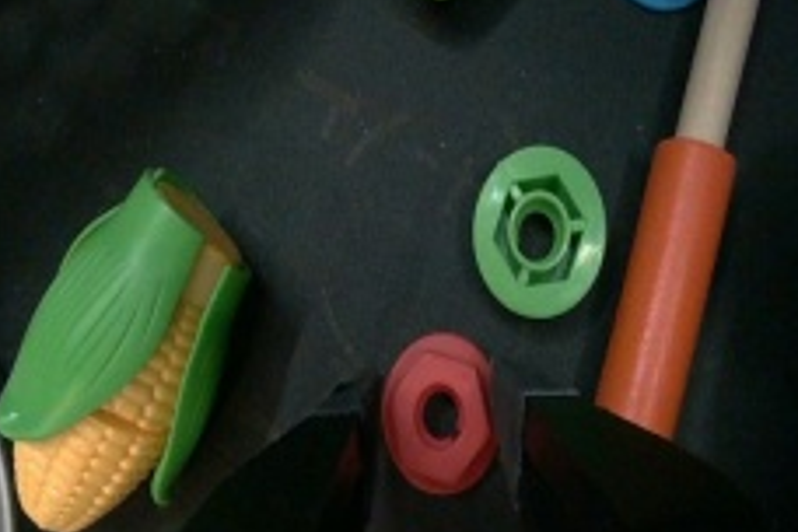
Wider than 20 mm? I mean the green nut near x=537, y=215. Yes or no? -> yes
what's the real distance the green nut near x=537, y=215 to the red nut near x=435, y=407 -> 47 mm
Along the viewing direction, how far away is the green nut near x=537, y=215? -> 145 mm
